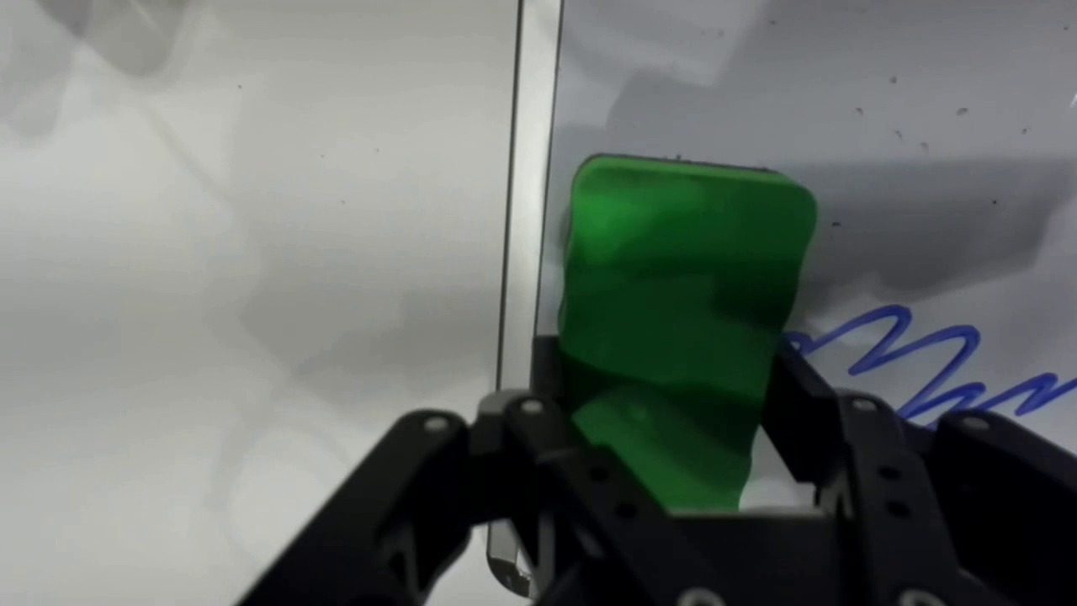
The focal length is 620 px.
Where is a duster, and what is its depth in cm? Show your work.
Location: (690, 253)
Opposite edges: (559, 323), (776, 346)
Span in pixels = sqrt((776 - 559)^2 + (346 - 323)^2) = 218 px
True span: about 5.5 cm
Distance = focal length * true span / span in pixels = 620 * 5.5 / 218 = 15.6 cm
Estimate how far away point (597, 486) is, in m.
0.093
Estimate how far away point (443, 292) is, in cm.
22.8
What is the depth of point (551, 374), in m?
0.141
